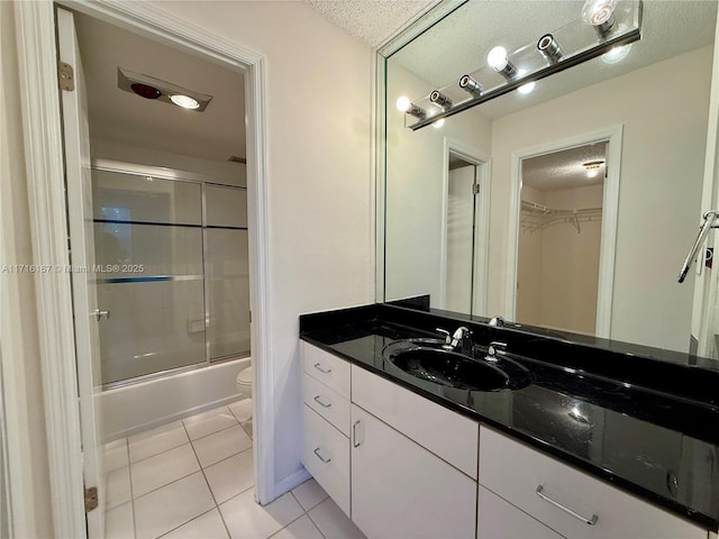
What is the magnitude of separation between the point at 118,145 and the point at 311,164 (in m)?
1.99

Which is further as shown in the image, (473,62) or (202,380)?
(202,380)

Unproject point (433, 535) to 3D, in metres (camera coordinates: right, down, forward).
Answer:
(0.23, 0.84, 0.90)

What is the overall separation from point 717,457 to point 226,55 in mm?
1965

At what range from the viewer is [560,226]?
202 cm

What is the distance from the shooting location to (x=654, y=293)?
1234 mm

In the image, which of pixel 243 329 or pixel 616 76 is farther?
pixel 243 329

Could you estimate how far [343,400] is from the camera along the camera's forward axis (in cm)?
124

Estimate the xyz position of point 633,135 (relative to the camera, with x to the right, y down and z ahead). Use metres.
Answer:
(1.27, -0.62, 1.32)

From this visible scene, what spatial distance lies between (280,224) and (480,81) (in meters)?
1.26

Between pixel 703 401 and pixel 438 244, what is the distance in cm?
134

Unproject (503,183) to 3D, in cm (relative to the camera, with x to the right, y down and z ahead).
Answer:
(92, -55, 180)

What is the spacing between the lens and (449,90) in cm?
159

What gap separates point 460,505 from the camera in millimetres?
821

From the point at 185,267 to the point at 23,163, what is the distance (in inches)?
79.1

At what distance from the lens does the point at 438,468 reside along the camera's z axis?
2.86 feet

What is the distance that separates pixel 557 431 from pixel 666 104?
1.45m

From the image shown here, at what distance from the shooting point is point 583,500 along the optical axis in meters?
0.60

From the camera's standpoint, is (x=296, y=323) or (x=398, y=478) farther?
(x=296, y=323)

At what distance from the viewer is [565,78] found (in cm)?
138

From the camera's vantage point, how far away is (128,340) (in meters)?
2.47

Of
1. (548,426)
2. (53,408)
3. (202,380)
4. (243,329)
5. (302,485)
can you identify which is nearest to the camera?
(548,426)

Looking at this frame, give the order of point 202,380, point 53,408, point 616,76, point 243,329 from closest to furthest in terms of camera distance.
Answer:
point 53,408 → point 616,76 → point 202,380 → point 243,329
